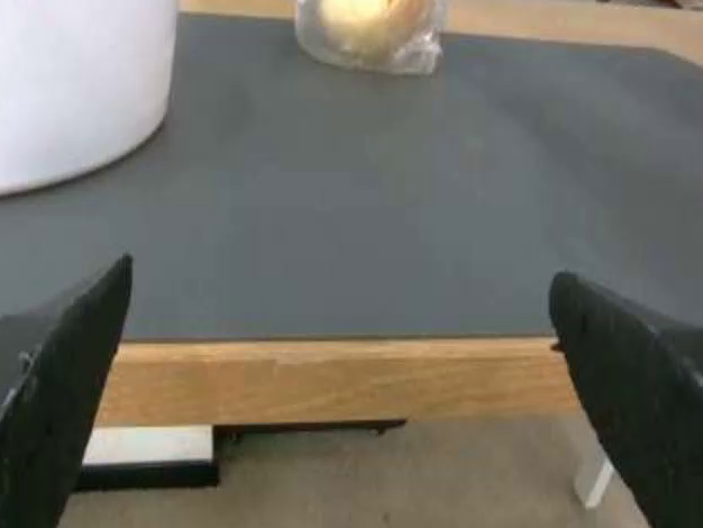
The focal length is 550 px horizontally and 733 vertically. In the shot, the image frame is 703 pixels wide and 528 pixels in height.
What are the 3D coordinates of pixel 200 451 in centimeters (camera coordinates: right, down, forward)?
(-31.1, 28.7, 109.2)

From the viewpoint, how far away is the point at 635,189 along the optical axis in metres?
0.343

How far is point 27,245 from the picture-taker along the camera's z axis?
21.3 centimetres

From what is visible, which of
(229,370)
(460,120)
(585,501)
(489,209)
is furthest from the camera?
(585,501)

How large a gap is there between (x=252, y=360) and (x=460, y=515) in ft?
3.532

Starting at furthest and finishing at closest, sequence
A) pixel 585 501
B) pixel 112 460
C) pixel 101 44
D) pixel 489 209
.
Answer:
pixel 585 501
pixel 112 460
pixel 489 209
pixel 101 44

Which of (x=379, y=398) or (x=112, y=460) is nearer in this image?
(x=379, y=398)

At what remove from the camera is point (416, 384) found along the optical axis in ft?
0.714

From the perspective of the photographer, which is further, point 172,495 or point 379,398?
point 172,495

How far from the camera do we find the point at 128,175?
0.869ft

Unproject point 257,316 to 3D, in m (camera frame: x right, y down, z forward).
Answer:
(-0.036, 0.015, 0.207)

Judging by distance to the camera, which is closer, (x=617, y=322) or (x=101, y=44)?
(x=617, y=322)

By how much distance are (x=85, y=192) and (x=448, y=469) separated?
1125 mm

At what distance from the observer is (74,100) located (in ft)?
0.761

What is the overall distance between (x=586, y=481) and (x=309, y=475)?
24.37 inches

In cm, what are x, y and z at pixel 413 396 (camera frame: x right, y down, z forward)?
(2.4, 3.9, 22.0)

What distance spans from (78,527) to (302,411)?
99.4 centimetres

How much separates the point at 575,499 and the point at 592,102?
39.03 inches

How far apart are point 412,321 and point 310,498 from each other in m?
0.982

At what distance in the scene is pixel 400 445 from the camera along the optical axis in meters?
1.277

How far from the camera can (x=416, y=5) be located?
1.344 feet

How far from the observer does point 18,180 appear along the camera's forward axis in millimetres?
232

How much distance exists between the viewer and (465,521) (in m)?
1.158
